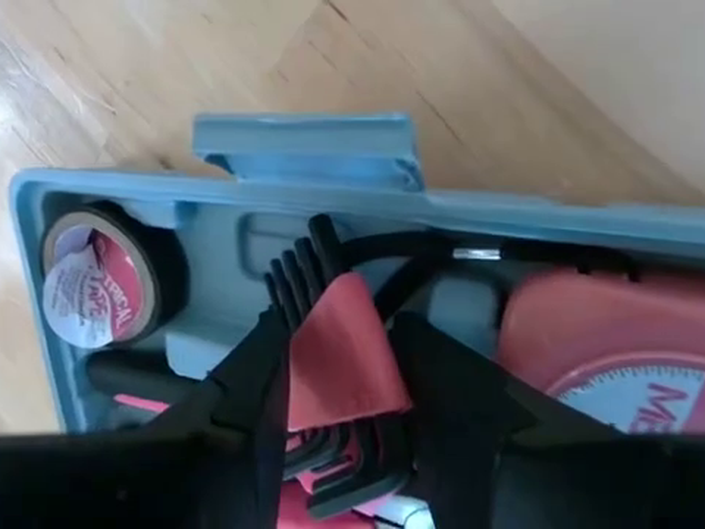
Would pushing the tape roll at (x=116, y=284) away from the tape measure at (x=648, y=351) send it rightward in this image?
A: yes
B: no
B
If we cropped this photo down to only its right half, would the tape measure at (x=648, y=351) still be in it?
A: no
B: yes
B
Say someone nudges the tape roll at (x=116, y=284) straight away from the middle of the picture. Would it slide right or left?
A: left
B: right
A
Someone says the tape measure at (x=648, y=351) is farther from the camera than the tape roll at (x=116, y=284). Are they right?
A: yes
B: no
B
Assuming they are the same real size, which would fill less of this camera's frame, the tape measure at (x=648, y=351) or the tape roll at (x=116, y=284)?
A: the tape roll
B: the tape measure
A
